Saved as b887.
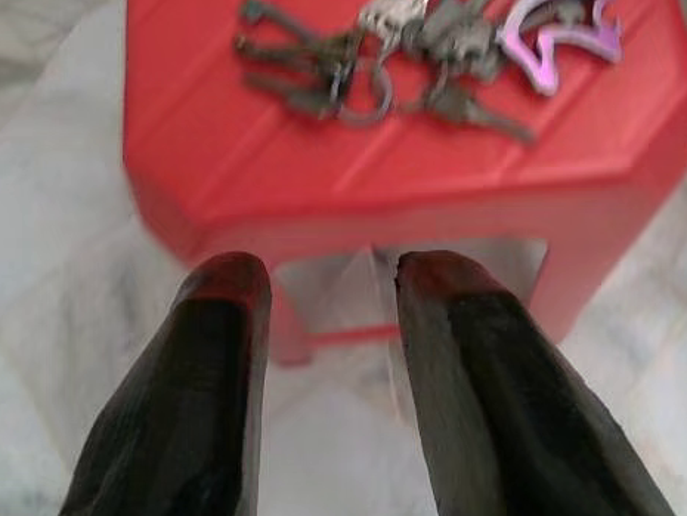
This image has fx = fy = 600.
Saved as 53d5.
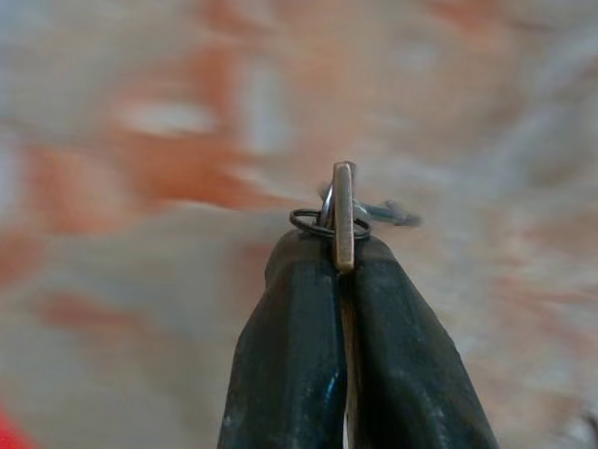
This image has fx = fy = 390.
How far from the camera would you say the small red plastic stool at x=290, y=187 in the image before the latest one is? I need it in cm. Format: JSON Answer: {"answer_cm": 27.8}
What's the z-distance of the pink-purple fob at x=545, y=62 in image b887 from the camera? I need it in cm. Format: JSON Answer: {"answer_cm": 26.9}
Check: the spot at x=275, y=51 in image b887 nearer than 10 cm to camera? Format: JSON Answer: {"answer": false}
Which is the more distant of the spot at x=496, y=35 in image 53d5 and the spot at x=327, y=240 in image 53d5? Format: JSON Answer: {"answer": "spot at x=496, y=35 in image 53d5"}
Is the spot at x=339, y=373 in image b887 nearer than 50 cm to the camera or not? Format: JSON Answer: {"answer": false}
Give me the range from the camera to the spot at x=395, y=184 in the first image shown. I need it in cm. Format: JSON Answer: {"answer_cm": 27.0}
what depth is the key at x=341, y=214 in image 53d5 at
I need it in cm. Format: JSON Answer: {"answer_cm": 8.0}
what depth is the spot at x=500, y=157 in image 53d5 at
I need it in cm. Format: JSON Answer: {"answer_cm": 24.8}
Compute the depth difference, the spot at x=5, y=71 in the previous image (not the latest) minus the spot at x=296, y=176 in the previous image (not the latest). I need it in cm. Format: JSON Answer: {"answer_cm": 56.8}
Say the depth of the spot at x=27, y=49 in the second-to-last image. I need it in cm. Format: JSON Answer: {"answer_cm": 85.1}
